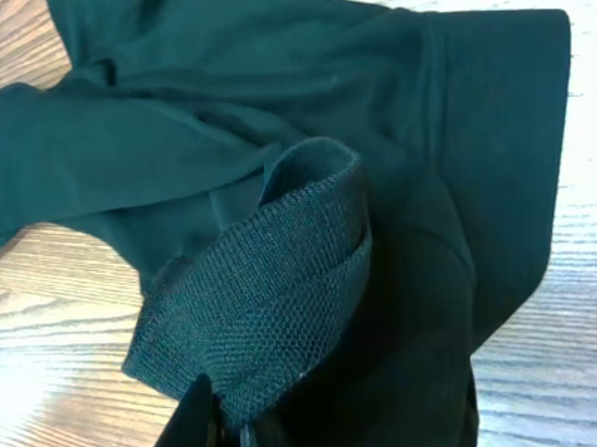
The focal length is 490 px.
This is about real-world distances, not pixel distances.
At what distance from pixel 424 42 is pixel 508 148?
7.1cm

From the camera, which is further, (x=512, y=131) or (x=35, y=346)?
(x=35, y=346)

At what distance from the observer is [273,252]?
0.309 ft

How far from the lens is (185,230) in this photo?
333mm

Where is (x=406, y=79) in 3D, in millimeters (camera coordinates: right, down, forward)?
(58, -79, 278)

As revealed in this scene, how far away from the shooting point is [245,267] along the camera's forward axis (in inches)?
3.65

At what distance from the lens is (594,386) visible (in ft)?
0.837

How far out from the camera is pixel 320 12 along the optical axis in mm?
291

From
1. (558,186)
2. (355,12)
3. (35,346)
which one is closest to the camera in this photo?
(558,186)

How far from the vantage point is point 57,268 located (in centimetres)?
40.4

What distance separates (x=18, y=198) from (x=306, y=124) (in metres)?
0.254

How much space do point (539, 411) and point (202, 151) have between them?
0.241m

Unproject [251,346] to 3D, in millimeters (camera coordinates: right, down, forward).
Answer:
(-9, 23, 89)

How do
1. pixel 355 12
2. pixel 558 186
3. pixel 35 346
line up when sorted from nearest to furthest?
pixel 558 186, pixel 355 12, pixel 35 346

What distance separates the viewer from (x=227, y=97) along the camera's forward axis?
31.5cm

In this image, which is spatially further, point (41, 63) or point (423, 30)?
point (41, 63)

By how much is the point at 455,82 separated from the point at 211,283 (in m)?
0.217

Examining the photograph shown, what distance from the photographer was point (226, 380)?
0.284 feet

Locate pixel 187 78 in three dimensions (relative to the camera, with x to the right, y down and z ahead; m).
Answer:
(-0.077, -0.100, 0.326)

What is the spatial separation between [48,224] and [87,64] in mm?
147

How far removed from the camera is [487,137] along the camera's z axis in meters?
0.264

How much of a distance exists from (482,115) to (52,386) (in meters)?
0.406

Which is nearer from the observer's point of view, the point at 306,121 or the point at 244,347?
the point at 244,347
